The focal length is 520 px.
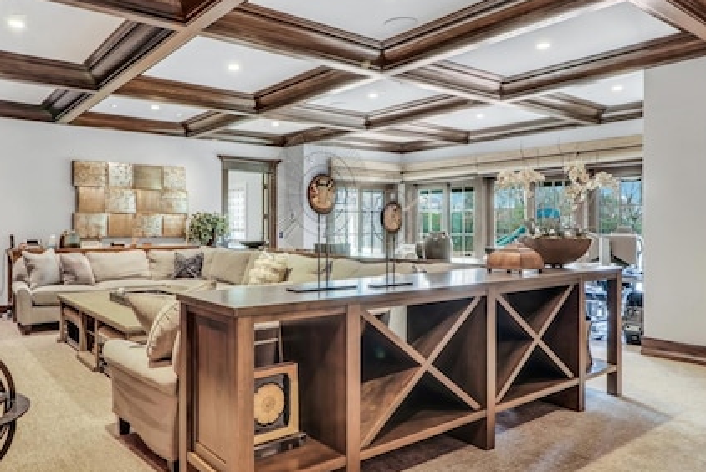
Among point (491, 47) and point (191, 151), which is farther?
point (191, 151)

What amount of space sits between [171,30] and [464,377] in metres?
3.06

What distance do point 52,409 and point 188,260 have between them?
12.3 ft

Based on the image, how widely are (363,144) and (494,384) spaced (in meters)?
7.07

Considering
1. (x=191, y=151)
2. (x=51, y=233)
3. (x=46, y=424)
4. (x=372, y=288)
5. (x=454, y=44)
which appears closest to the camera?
(x=372, y=288)

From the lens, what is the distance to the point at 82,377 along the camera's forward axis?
3.92m

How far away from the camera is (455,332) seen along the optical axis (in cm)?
279

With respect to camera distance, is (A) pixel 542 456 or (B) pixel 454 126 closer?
(A) pixel 542 456

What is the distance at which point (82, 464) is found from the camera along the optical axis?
2513mm

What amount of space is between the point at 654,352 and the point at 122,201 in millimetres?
6723

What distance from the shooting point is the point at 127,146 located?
7.55 metres

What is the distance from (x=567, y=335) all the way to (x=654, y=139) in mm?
2415

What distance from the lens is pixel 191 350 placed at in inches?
84.5

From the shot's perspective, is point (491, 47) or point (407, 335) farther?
point (491, 47)

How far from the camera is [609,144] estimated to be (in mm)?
7268

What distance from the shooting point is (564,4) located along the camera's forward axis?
350 cm

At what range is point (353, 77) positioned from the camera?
16.8 feet

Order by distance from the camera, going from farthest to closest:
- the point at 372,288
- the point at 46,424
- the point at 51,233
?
the point at 51,233 > the point at 46,424 > the point at 372,288

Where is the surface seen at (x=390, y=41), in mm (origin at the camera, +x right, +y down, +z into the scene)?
(316, -1688, 4519)

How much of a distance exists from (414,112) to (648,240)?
3251 millimetres

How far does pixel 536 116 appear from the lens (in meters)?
7.56

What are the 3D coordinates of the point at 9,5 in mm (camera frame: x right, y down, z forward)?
(-2492, -1667, 3601)

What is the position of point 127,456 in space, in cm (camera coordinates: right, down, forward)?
(-115, 112, 261)
